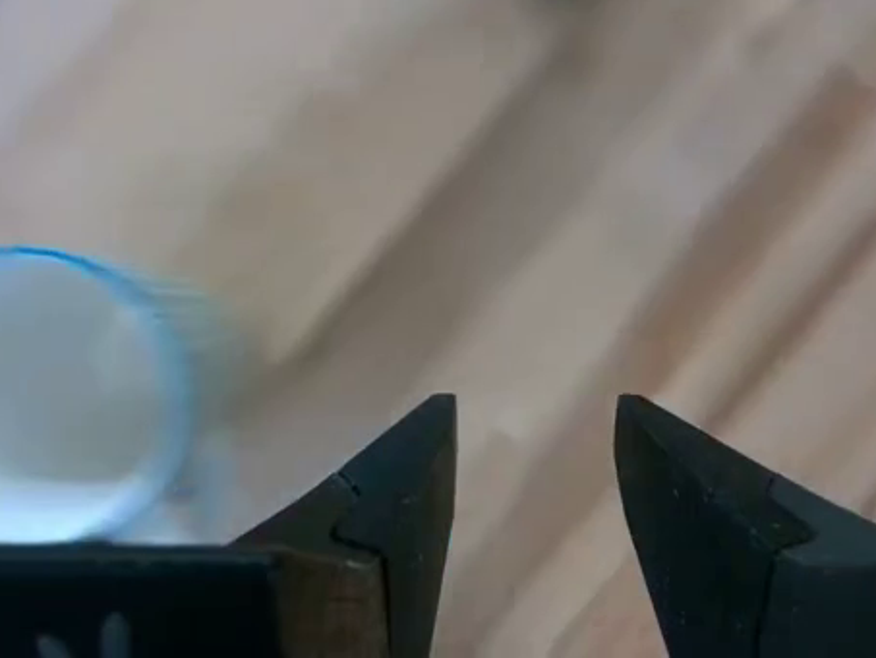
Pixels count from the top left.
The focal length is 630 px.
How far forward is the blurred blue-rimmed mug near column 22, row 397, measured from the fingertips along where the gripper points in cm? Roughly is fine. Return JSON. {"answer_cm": 5}
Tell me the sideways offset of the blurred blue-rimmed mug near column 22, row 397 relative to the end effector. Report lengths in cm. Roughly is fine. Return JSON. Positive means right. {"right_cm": -14}
